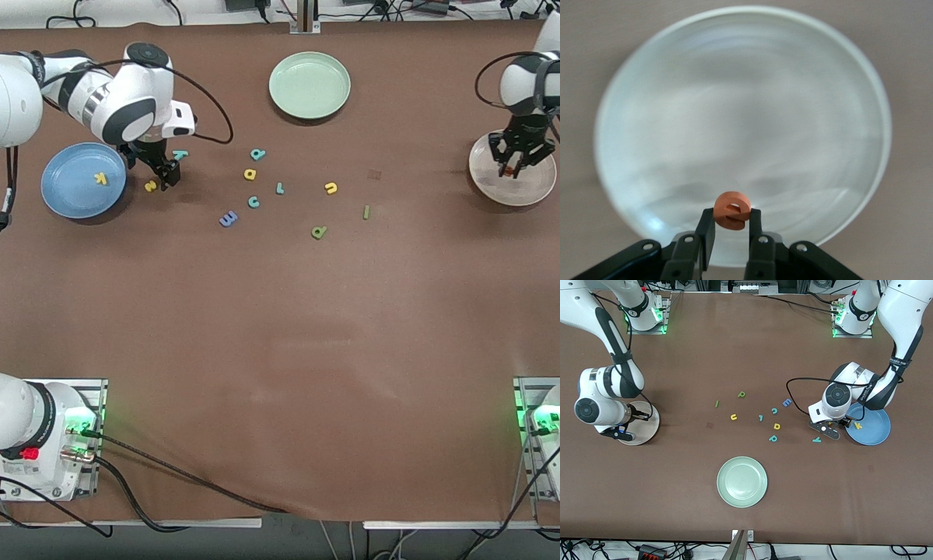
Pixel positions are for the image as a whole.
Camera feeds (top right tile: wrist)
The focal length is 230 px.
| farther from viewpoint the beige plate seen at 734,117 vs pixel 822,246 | pixel 822,246 |
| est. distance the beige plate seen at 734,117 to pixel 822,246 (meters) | 0.164 |
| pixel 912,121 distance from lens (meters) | 0.177 |
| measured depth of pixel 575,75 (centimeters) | 14.7 |
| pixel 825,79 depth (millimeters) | 150 |
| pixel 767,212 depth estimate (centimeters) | 19.8 |
